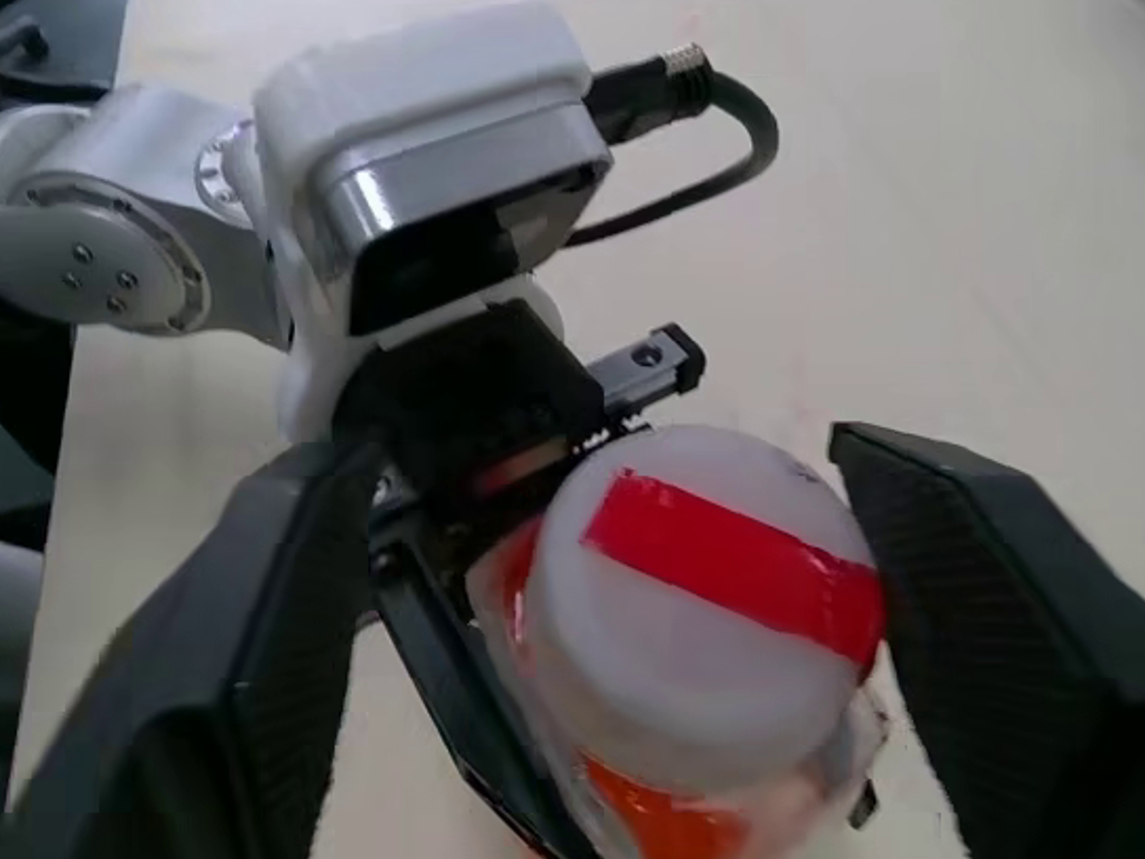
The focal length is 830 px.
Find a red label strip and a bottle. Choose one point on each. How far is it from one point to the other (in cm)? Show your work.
Red label strip: pixel (744, 565), depth: about 8.9 cm
Bottle: pixel (678, 626), depth: about 8.7 cm
Gap in the image plane: about 0.9 cm
Depth gap = 8.9 - 8.7 = 0.2 cm
Distance = sqrt(gap in the image plane^2 + depth gap^2) = sqrt(0.9^2 + 0.2^2) = 0.9 cm
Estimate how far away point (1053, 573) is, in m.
0.07
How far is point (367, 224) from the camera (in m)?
0.10
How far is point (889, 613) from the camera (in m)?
0.09
